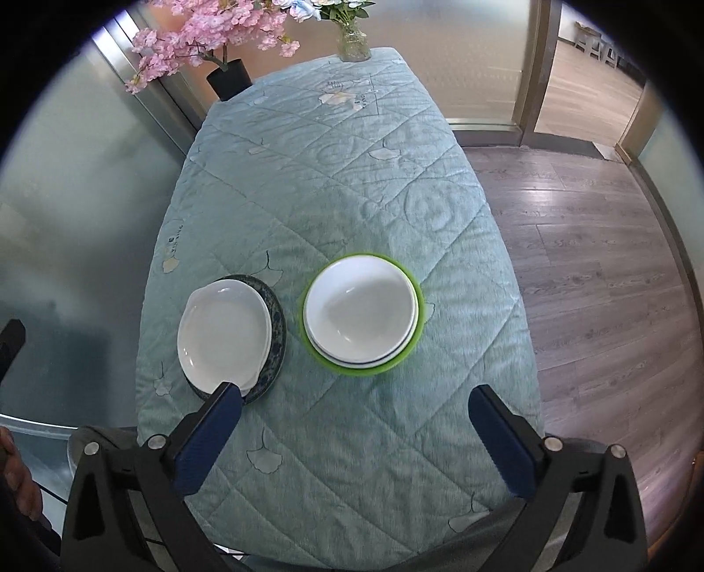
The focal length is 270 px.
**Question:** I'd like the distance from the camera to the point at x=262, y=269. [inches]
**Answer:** 14.2 in

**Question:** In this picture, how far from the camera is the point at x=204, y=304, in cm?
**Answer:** 33.4 cm

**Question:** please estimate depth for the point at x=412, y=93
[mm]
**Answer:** 440 mm

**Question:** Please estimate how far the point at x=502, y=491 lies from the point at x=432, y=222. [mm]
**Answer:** 343 mm

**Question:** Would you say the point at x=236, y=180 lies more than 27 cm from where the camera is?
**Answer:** Yes

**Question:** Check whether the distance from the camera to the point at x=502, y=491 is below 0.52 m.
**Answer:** Yes

